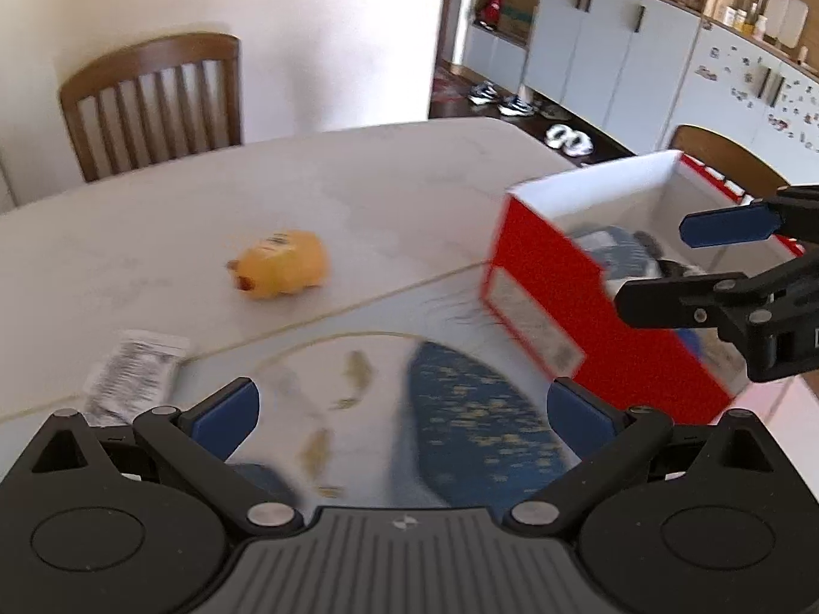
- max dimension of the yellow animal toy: 0.075 m.
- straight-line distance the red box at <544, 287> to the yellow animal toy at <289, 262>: 0.185 m.
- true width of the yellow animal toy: 0.047 m.
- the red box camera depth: 0.298 m.
